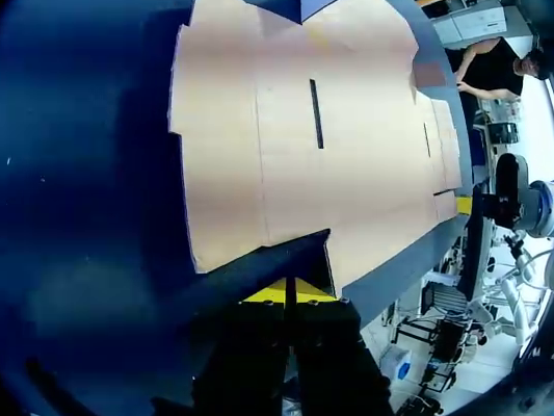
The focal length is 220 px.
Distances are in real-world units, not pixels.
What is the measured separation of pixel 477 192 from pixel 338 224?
4.159 ft

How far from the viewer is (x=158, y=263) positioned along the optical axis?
0.258ft

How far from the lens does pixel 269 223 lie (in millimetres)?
102

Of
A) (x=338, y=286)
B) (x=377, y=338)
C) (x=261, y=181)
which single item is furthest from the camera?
(x=377, y=338)

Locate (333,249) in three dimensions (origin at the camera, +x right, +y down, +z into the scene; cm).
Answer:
(3.3, 2.4, 12.5)

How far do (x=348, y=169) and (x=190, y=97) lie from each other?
0.326 ft

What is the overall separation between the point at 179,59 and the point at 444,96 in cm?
46.8

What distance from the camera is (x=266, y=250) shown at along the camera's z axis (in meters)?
0.102

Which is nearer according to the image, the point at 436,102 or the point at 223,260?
the point at 223,260

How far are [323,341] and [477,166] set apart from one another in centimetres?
458.9

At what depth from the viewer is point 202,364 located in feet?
0.285

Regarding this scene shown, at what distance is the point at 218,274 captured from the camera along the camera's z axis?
9.3cm

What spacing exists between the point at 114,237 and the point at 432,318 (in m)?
2.226

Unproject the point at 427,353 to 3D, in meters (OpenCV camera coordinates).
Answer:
(3.038, 3.088, 2.996)

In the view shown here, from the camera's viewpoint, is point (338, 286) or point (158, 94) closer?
point (158, 94)

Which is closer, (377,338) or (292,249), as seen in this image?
(292,249)

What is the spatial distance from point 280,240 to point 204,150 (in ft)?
0.179

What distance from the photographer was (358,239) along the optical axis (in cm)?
13.8

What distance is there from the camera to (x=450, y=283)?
40.13 inches

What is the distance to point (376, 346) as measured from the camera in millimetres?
1621

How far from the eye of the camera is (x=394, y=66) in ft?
0.579

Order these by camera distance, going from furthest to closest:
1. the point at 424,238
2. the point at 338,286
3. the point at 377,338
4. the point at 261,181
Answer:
the point at 377,338
the point at 424,238
the point at 338,286
the point at 261,181

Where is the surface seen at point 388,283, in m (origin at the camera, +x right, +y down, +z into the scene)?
(0.100, 0.070, 0.173)
